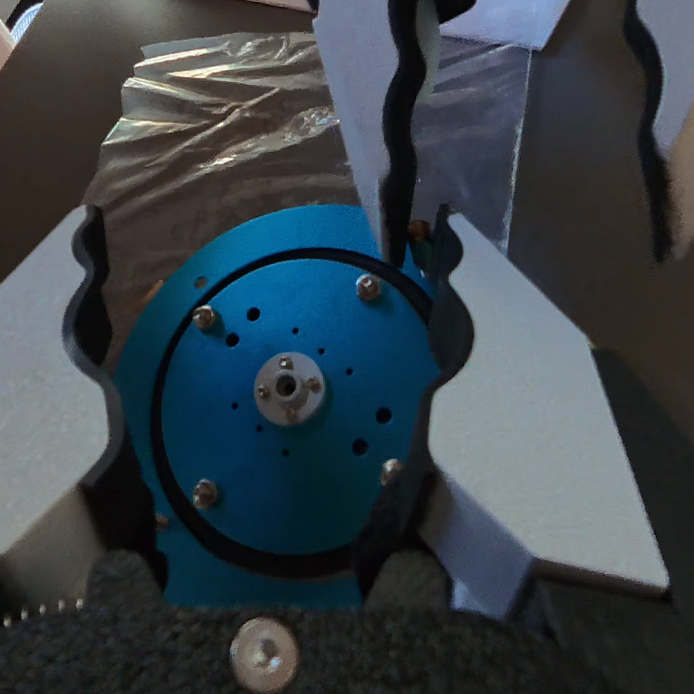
Say the depth of the spot at (268, 480). (in cm) Number only.
Answer:
15.2
What's the z-distance of the spot at (377, 328) from the camera? (in cm) Number only.
Answer:
15.8
When you look at this photo, can you tell me which of the two, the spot at (644, 327) or the spot at (132, 170), is positioned farther away from the camera that took it?
Answer:
spot at (132, 170)
Estimate the true distance between the spot at (268, 480) and the spot at (85, 169). (in cm) Number only.
Answer:
17.3
